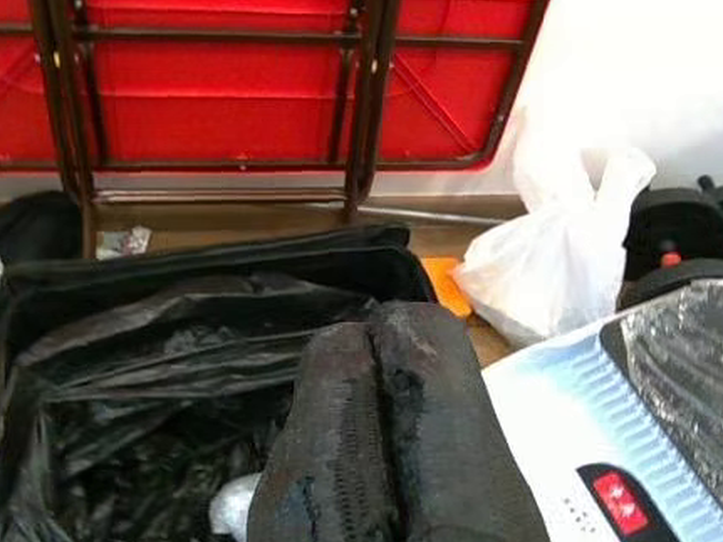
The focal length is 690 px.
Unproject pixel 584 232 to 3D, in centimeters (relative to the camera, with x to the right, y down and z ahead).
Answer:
(33.5, -5.9, 103.5)

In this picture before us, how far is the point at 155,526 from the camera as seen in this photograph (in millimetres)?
775

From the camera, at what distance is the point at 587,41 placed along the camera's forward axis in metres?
1.071

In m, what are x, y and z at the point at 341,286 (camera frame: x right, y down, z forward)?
(-0.024, 0.017, 0.822)

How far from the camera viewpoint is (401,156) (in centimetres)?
108.6

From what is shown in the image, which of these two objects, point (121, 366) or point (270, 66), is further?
point (270, 66)

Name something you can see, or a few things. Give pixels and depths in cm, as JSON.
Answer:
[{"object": "white plastic bag", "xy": [556, 254], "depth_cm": 106.5}]

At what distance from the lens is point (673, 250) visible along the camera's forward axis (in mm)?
1187

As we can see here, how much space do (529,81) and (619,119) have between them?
0.710 ft

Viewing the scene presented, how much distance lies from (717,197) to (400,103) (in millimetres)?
601

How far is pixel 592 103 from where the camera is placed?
116.8 centimetres

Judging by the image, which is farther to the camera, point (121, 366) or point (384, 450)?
point (121, 366)

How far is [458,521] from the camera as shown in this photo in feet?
0.207

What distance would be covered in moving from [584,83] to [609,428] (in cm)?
83.1

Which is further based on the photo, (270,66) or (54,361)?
(270,66)

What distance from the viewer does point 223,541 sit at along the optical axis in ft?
2.542

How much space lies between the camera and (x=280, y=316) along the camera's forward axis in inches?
30.14

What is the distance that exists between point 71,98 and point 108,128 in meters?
0.113
